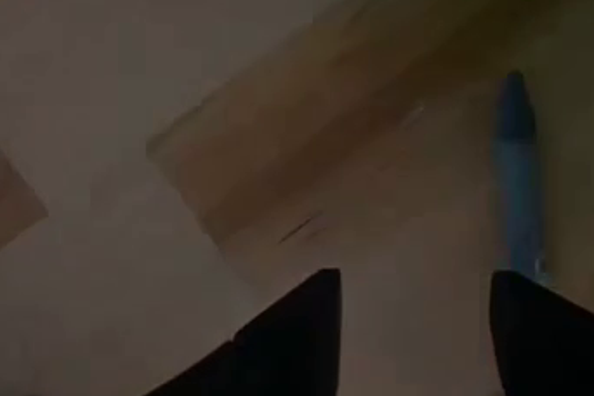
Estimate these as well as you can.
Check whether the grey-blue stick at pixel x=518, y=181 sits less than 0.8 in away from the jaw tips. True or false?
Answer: false
